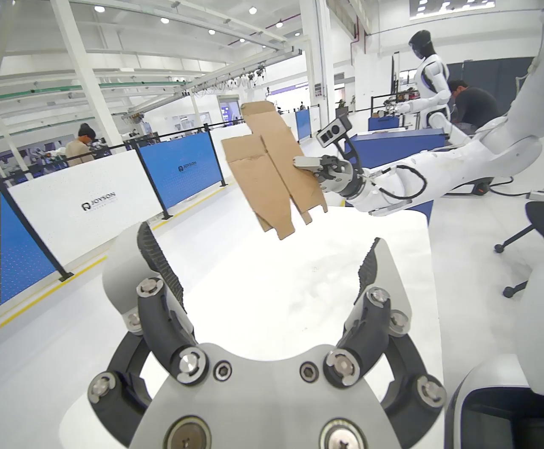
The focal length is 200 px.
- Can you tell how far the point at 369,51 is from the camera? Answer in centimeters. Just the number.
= 572.9
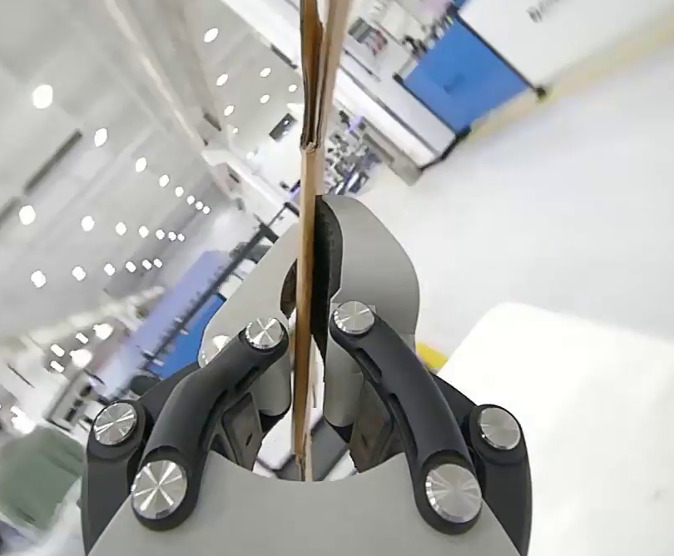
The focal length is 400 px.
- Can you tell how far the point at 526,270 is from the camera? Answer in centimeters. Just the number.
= 212.2
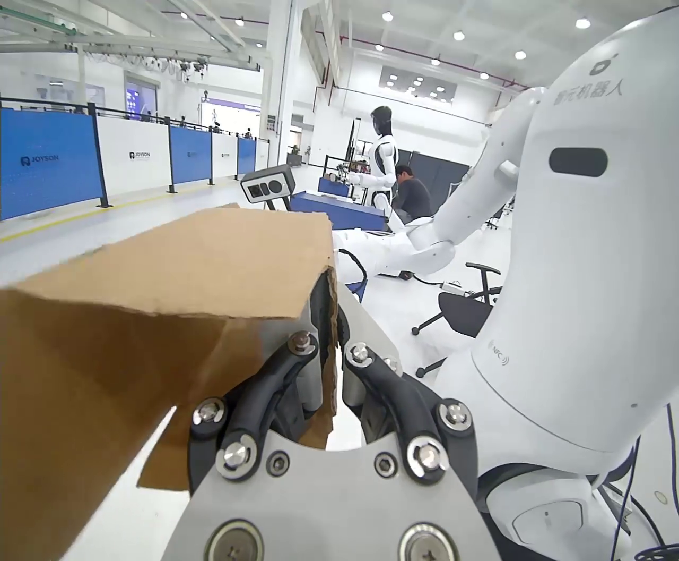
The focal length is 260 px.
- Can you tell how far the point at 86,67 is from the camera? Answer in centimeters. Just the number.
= 396.3
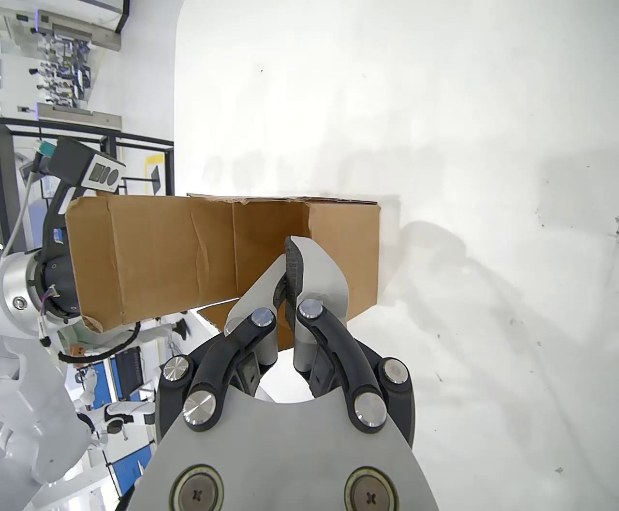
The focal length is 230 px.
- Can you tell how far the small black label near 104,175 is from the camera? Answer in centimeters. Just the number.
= 21.4
